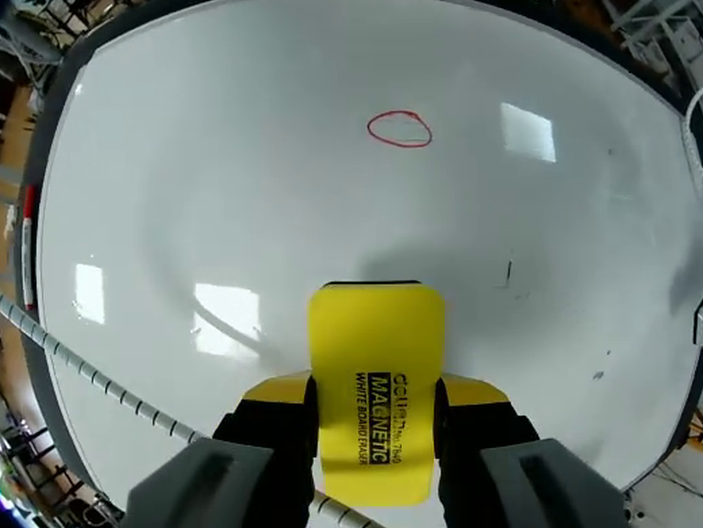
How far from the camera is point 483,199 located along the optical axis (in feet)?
0.524

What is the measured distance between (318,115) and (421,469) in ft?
0.635

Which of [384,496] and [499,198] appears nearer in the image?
[384,496]

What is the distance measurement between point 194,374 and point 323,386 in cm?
12.6

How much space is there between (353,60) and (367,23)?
42mm

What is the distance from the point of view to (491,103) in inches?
6.22

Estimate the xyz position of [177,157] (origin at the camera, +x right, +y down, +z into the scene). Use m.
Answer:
(-0.123, -0.071, 0.162)

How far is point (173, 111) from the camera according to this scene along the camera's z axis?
16.2cm

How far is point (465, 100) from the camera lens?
15.8 cm

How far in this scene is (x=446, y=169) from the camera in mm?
160

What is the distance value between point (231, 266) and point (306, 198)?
0.199ft

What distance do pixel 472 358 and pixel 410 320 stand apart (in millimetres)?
98

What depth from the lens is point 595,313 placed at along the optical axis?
159 millimetres

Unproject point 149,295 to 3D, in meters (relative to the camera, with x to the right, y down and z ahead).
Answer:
(-0.143, 0.023, 0.163)

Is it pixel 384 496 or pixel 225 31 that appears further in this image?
pixel 225 31

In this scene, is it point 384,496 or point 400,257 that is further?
point 400,257

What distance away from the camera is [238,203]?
16.2cm

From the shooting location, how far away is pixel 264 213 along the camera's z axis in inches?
6.37

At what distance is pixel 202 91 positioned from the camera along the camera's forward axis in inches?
6.35

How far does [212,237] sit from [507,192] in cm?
18.9

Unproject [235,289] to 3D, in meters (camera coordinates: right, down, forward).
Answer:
(-0.070, 0.015, 0.162)
